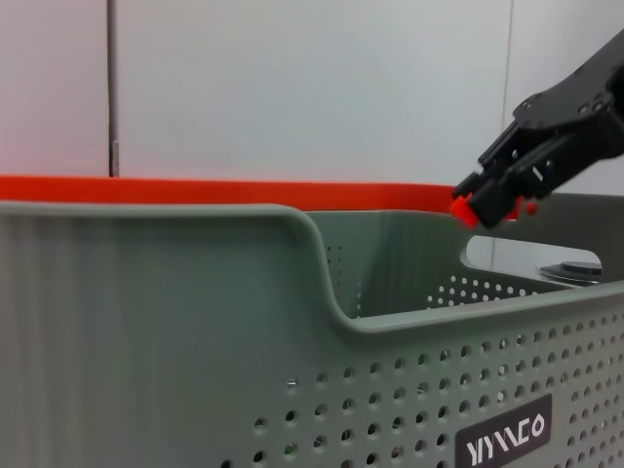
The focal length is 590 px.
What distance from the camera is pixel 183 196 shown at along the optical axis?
0.415 metres

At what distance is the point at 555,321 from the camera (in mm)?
243

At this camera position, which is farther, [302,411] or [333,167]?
[333,167]

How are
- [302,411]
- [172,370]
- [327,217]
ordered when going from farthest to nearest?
[327,217], [302,411], [172,370]

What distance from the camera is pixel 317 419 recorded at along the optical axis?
18.4 centimetres

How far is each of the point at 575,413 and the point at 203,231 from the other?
0.196 metres

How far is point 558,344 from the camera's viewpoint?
24.6cm

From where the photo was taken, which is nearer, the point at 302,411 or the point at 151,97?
the point at 302,411

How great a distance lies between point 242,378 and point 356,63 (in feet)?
1.274

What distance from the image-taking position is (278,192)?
45.9 centimetres

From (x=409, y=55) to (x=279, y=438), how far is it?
435mm

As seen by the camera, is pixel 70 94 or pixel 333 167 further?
pixel 333 167

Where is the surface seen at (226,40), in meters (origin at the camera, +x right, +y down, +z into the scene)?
(-0.057, -0.144, 0.434)

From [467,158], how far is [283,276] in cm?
46.7

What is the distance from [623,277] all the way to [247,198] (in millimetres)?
256

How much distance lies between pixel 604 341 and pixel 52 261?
236 millimetres

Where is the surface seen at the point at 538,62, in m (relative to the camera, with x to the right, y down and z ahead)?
(0.247, -0.187, 0.637)

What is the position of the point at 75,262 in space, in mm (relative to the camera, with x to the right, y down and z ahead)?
(-56, 6, 145)

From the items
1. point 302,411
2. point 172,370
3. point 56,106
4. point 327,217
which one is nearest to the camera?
point 172,370

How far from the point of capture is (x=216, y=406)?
0.166 m

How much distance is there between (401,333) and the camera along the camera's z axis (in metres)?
0.191

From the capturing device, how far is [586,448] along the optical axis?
27.2cm

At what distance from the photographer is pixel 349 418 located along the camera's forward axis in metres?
0.190
